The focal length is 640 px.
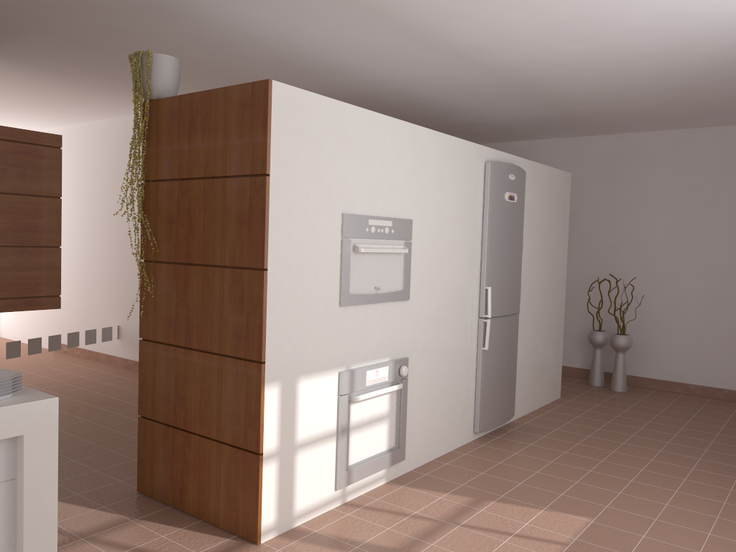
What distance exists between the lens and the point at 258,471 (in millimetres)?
2755

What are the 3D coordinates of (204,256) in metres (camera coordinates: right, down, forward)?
(-0.75, -0.09, 2.94)

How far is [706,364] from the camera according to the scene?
5.93 metres

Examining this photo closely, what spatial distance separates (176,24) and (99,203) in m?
3.57

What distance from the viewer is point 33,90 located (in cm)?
526

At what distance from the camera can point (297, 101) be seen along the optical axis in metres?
2.81

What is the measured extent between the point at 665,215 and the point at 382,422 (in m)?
4.09

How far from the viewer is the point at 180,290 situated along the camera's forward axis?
120 inches

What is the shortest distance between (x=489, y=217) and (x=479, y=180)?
0.26m

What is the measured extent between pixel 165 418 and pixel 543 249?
3297mm

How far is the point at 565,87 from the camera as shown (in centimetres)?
461

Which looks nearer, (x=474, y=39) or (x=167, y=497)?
(x=167, y=497)

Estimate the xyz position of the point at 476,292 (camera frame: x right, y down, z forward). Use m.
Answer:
(0.73, 0.11, 4.29)

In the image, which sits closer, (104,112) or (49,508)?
(49,508)

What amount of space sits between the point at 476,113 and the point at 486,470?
3184mm

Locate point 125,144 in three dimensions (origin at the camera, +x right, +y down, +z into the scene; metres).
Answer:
(-2.39, -1.30, 6.28)

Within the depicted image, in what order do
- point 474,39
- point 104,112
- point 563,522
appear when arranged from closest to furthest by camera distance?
point 563,522
point 474,39
point 104,112

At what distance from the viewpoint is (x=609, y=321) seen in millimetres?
6454

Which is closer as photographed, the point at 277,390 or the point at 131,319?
the point at 277,390

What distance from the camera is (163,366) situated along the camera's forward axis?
10.3ft

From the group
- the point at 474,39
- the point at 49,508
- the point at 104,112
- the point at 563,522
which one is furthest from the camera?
the point at 104,112

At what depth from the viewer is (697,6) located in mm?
3017

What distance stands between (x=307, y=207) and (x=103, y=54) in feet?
7.29
